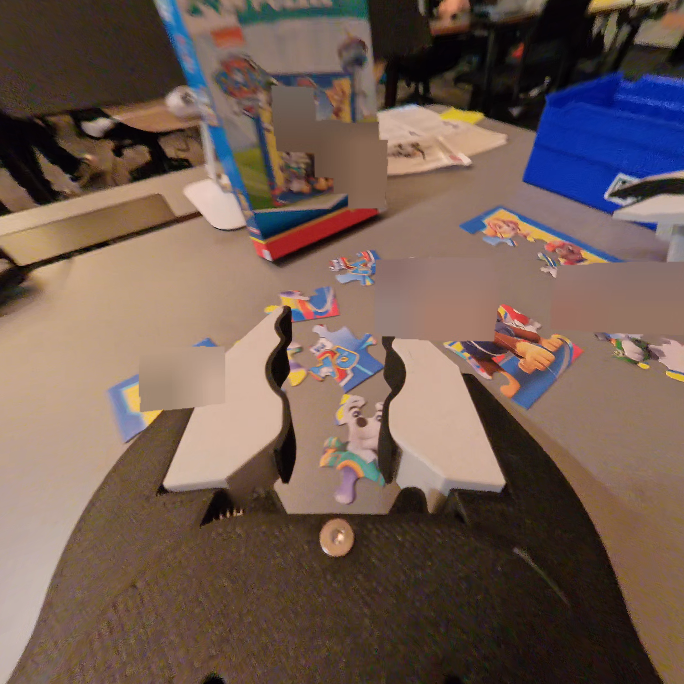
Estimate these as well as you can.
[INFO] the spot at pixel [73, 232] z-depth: 39.0 cm.
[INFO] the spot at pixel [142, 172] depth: 181.9 cm.
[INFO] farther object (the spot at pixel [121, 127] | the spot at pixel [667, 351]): The spot at pixel [121, 127].
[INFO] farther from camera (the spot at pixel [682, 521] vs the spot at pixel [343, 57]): The spot at pixel [343, 57].
